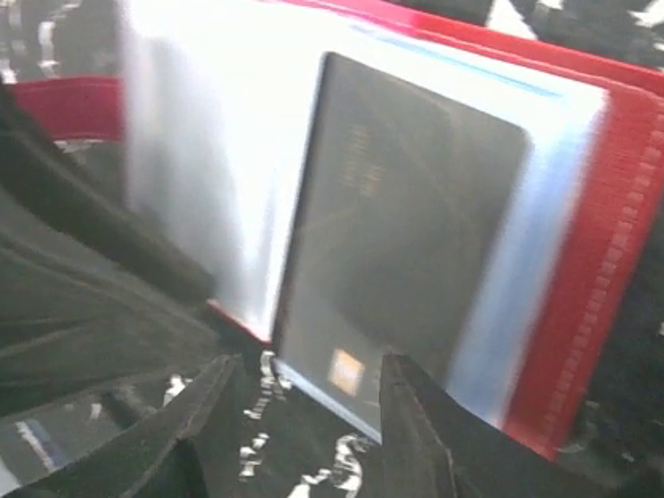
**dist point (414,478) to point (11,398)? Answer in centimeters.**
~12.6 centimeters.

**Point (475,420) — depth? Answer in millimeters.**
~100 millimeters.

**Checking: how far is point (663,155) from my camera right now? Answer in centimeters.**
~12.8 centimeters.

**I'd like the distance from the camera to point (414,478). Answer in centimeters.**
~9.7 centimeters.

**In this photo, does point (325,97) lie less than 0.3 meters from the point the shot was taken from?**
Yes.

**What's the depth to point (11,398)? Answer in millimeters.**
~178 millimeters.

